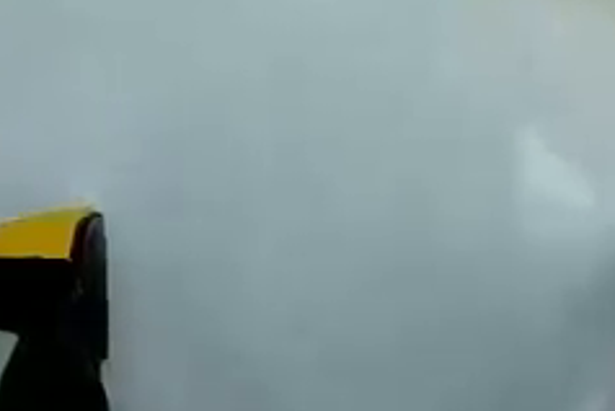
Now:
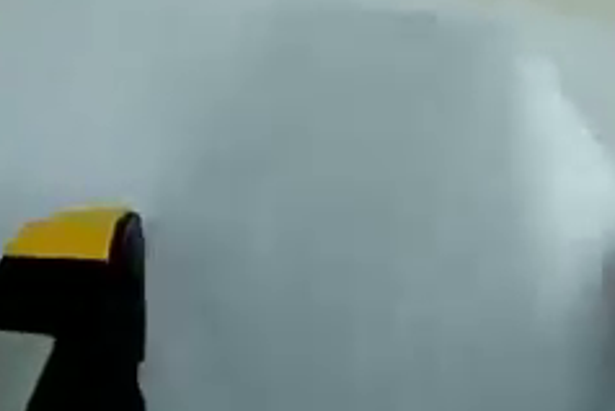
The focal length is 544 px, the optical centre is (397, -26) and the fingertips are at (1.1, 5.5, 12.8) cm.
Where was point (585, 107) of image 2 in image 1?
[586, 94]
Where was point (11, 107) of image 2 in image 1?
out of view
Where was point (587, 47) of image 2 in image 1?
[586, 30]
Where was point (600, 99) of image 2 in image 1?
[600, 85]
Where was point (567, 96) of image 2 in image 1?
[568, 84]
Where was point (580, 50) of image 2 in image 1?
[578, 33]
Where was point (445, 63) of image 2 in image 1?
[440, 48]
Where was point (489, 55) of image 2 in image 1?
[486, 39]
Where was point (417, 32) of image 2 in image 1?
[412, 13]
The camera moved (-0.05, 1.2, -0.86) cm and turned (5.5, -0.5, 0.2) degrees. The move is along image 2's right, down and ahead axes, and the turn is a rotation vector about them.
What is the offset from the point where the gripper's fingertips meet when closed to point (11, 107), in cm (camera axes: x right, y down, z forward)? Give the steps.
Match in image 1: out of view, so can't triangulate
Depth by eye ≈ 15.1 cm
Right of the camera ≈ -13.5 cm
Down from the camera ≈ 4.6 cm
Offset = (right, down, depth) - fingertips = (-13.5, 4.6, 15.1) - (1.1, 5.5, 12.8) = (-14.6, -0.9, 2.3) cm
Between the fingers? no
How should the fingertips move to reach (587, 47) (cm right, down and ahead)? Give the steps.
Match in image 1: (586, 30)
Lens distortion: small
With the camera's turn undone = (586, 30) rotated by (-5.5, 0.5, -0.2) degrees = (594, 83)
Disparity in y = 83 - 47 = 36 px
Pixels from centre = 83 - (-26) = 109 px
Depth = (focal length · move down - pixels from centre · move ahead) / disparity = (544 · 1.2 - 109 · (-0.86)) / 36 = (652.8 - (-93.74)) / 36 = 746.54 / 36 = 20.7 cm
Right of the camera ≈ 7.6 cm
Down from the camera ≈ 2.9 cm
Offset = (right, down, depth) - fingertips = (7.6, 2.9, 20.7) - (1.1, 5.5, 12.8) = (6.5, -2.6, 7.9) cm
Between the fingers? no
